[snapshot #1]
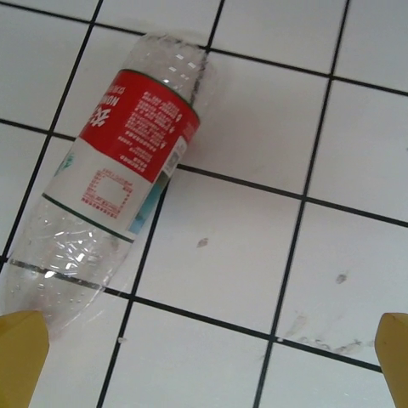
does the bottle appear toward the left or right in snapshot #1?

left

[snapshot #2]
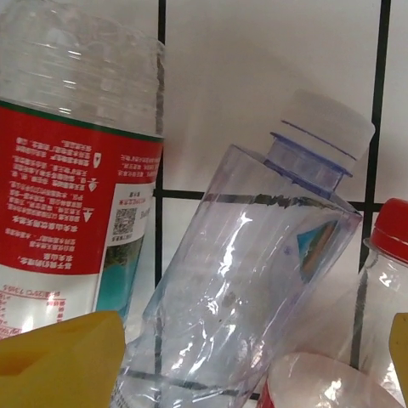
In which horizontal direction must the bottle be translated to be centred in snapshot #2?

left

